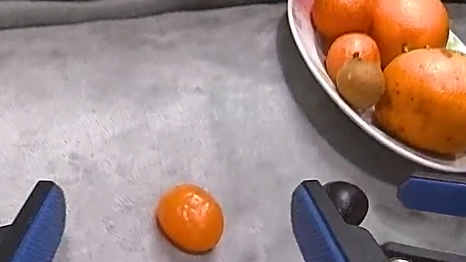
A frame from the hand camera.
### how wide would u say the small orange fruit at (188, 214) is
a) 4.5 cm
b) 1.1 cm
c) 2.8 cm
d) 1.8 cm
c) 2.8 cm

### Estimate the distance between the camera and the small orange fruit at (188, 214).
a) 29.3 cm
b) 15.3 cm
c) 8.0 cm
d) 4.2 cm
b) 15.3 cm

